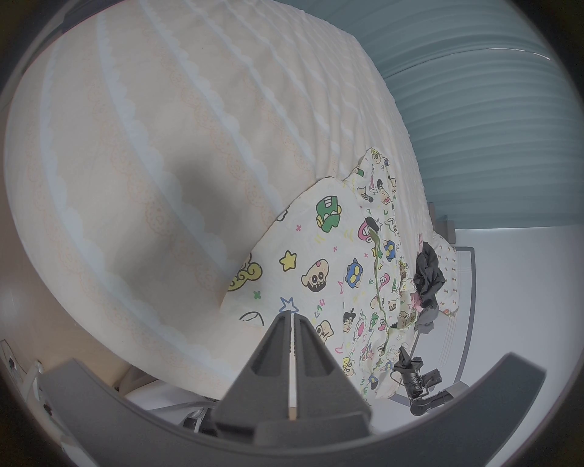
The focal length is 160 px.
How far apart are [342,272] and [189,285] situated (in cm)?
19.6

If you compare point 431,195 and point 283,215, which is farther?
point 431,195

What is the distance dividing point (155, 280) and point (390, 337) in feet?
1.718

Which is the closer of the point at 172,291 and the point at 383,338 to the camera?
the point at 172,291

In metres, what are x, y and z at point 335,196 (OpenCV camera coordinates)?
(0.056, -0.048, 0.196)

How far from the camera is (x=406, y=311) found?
15.64 inches

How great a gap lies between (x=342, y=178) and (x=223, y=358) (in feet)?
0.915

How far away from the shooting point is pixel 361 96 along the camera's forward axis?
33.9 centimetres

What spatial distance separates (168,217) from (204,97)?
119 mm

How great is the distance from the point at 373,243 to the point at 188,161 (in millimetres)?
293

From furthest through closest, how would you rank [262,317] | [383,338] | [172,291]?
[383,338] > [262,317] > [172,291]

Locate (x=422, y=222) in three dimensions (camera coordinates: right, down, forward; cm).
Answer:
(79.0, -6.7, 77.8)

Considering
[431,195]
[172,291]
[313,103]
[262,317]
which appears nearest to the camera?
[172,291]

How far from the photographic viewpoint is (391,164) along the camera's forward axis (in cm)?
40.8

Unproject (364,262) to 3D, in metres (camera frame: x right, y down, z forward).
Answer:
(0.128, 0.051, 0.257)

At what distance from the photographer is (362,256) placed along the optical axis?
25.1cm

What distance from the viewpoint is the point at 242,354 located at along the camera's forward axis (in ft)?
0.425

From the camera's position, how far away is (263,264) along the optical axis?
0.466 feet

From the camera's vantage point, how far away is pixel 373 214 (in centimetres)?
28.5

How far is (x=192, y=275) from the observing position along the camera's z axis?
108 mm

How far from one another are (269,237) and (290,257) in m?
0.032

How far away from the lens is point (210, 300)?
11.6 cm

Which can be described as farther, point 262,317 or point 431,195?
point 431,195
